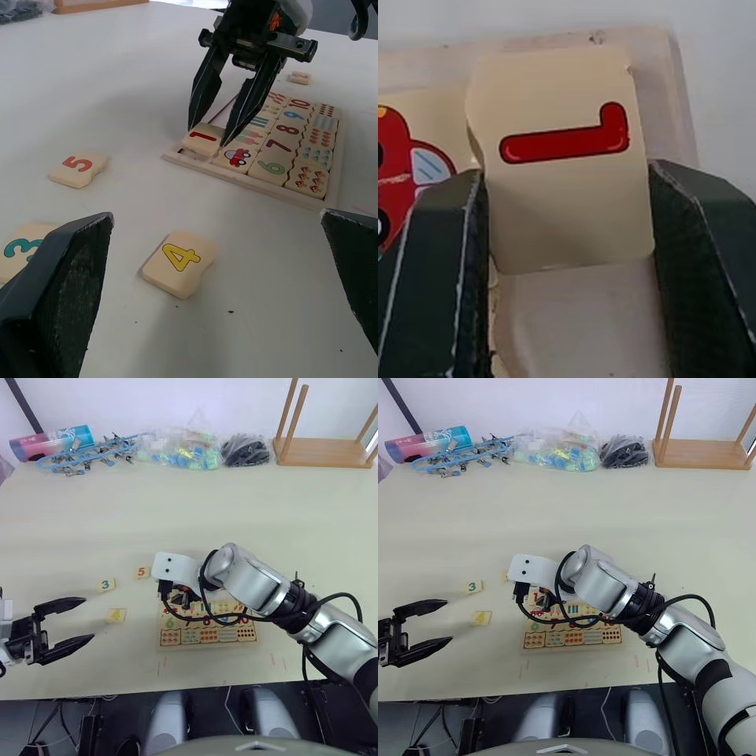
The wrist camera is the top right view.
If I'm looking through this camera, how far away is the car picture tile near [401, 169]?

About 105 millimetres

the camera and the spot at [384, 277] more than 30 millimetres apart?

Yep

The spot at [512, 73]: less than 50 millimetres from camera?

Nope

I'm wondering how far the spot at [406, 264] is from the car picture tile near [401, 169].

About 37 millimetres

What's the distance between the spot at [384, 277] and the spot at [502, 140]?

About 36 millimetres

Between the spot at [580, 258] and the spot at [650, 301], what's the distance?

About 18 millimetres

